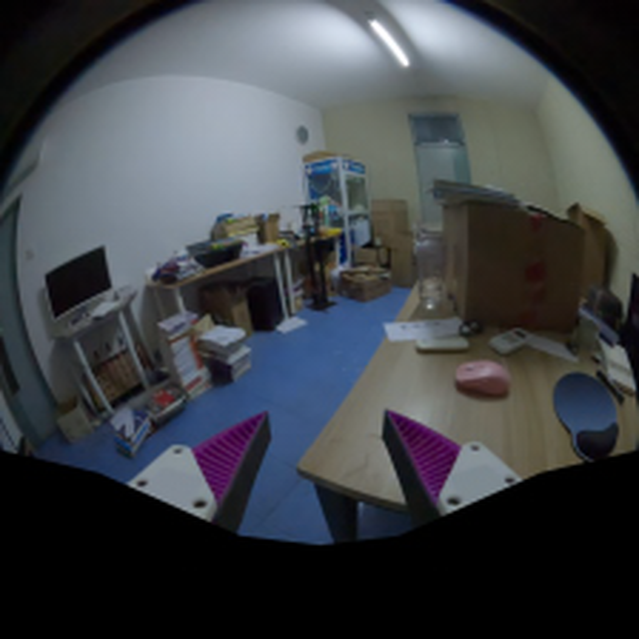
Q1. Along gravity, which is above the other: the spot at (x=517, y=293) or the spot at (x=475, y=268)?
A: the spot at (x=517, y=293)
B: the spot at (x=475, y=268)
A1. B

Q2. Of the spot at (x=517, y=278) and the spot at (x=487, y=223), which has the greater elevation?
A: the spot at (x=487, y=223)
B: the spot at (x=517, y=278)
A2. A

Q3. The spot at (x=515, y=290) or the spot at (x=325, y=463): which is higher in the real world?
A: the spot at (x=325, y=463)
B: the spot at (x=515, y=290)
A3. B

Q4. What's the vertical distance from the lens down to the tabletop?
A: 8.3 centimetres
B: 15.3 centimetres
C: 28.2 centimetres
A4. C

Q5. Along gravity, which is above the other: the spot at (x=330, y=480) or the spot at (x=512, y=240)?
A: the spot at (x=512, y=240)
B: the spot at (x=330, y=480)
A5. A

